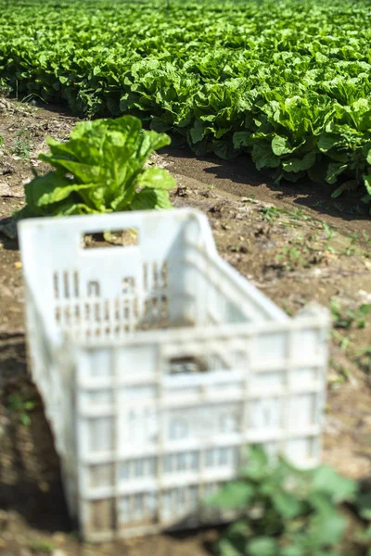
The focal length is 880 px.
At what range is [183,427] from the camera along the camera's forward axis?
108 inches

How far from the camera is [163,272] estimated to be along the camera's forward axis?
5.24 meters

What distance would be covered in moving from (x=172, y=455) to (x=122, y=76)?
7905 mm

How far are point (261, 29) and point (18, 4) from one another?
20.2 meters

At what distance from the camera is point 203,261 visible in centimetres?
369

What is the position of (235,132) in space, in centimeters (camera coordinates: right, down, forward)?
(44, -130, 790)

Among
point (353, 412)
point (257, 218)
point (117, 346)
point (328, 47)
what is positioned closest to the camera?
point (117, 346)

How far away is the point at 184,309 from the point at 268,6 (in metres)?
24.1

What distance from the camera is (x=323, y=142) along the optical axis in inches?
268

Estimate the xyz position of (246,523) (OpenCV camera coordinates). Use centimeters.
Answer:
(19, 75, 271)

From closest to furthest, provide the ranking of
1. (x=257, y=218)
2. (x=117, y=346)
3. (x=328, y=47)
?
(x=117, y=346) < (x=257, y=218) < (x=328, y=47)

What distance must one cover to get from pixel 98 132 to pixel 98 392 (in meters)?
2.78

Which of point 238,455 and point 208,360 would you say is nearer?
point 238,455

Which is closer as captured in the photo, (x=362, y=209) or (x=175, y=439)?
(x=175, y=439)

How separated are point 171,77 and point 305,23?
861 cm

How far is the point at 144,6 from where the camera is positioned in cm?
2914

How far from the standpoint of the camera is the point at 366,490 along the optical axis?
2.97 meters

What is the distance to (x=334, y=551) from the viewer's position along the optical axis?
2.63 m

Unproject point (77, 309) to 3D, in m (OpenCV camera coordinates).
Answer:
(-0.59, 0.17, 4.79)

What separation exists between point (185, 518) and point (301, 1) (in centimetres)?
3134

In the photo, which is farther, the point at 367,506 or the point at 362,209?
the point at 362,209

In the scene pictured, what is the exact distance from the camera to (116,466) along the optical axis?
269 cm

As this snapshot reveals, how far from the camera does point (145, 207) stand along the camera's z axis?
5457 millimetres
